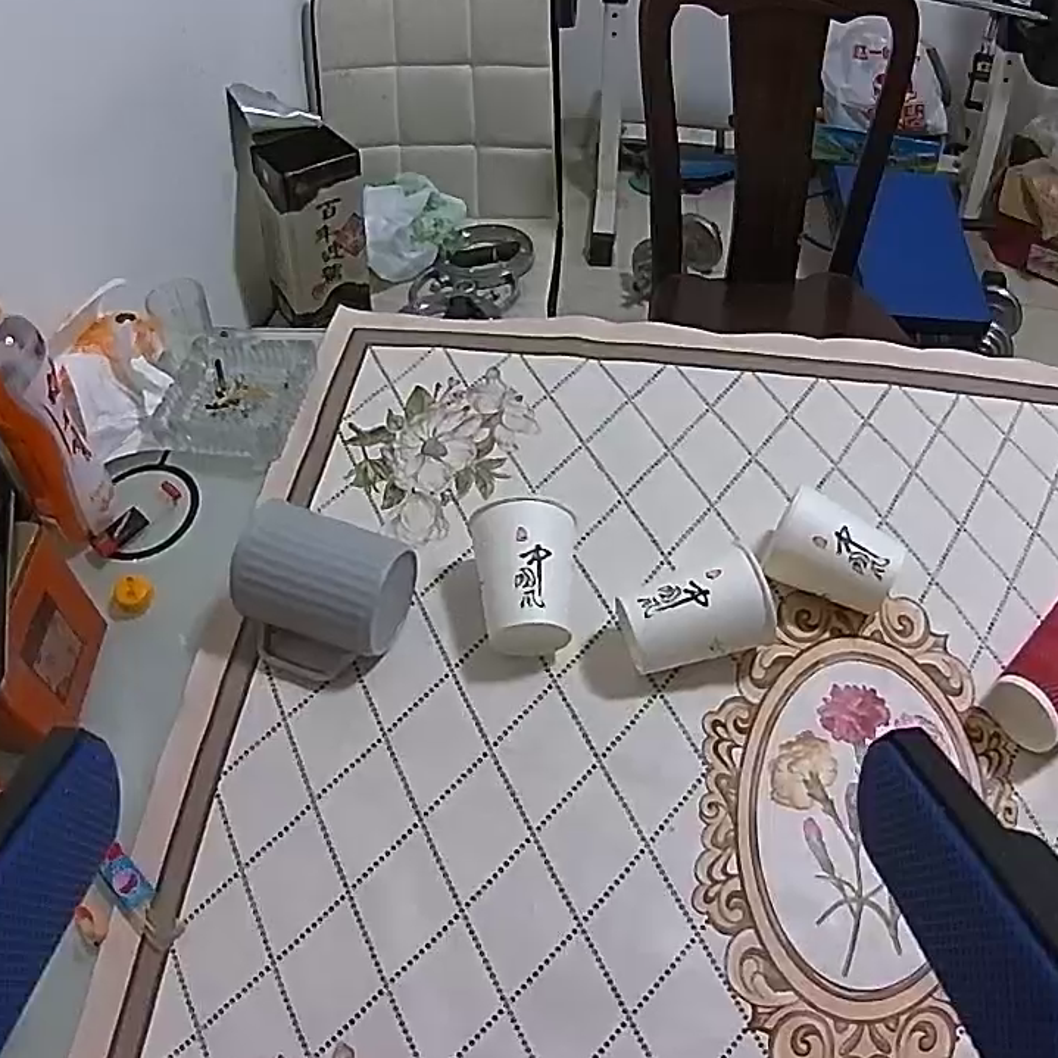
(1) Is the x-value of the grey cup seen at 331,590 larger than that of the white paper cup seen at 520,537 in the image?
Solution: No
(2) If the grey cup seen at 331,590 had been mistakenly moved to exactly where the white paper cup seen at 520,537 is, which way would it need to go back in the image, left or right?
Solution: Left
